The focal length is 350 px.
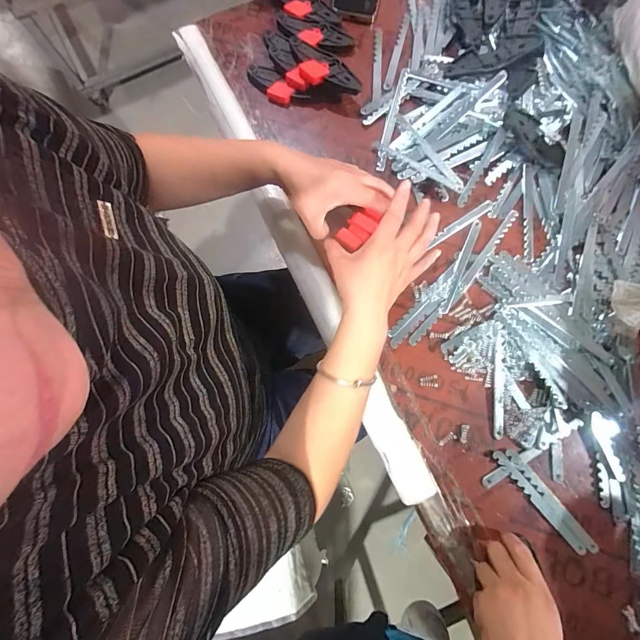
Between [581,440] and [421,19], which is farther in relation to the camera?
[421,19]

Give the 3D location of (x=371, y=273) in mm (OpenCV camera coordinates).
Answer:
(56, -51, 377)

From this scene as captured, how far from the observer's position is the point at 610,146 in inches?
19.92

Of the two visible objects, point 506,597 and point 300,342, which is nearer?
point 506,597

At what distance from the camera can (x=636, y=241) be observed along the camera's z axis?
481 mm

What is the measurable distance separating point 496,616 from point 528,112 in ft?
2.023

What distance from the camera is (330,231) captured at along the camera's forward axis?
0.442 metres

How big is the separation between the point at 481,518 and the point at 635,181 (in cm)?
51.7

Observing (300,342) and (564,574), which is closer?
(564,574)

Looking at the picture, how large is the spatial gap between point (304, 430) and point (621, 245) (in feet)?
1.651

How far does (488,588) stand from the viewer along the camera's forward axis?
14.16 inches

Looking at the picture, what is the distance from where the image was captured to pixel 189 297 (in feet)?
0.986

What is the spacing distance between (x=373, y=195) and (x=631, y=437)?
438 millimetres

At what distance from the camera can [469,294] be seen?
1.544 feet

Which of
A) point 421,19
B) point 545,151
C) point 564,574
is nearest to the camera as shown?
point 564,574

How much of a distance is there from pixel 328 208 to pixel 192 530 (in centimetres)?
34.2

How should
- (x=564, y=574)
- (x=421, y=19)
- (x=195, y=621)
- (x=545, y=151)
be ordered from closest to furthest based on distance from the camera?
(x=195, y=621), (x=564, y=574), (x=545, y=151), (x=421, y=19)

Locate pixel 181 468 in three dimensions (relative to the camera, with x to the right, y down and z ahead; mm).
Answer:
(-91, 98, 228)

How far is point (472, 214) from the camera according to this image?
0.494 metres

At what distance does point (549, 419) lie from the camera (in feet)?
1.421

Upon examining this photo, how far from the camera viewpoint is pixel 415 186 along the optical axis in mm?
497

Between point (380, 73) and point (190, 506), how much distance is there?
61.4 cm

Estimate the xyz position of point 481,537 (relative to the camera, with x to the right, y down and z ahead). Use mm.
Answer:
(193, 260, 414)
